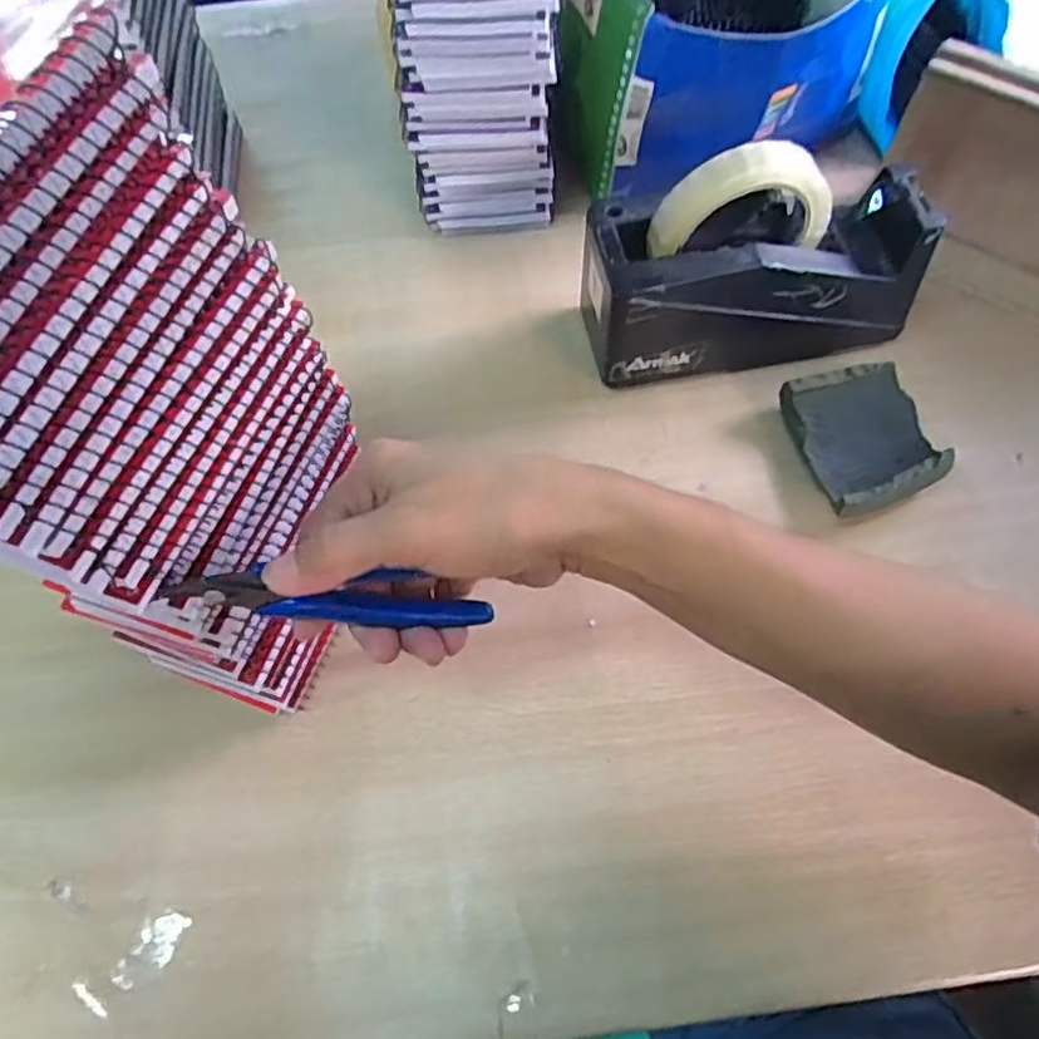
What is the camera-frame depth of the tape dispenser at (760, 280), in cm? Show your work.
Opposite edges: (579, 294), (934, 255)
Real size parallel to the image plane ≈ 21.2 cm
Size in the image = √((934 − 579)² + (294 − 255)²) = 357 px
Focal length ≈ 730 px
Depth = focal length × real size ÷ size in the image = 730 × 21.2 ÷ 357 = 43.4 cm
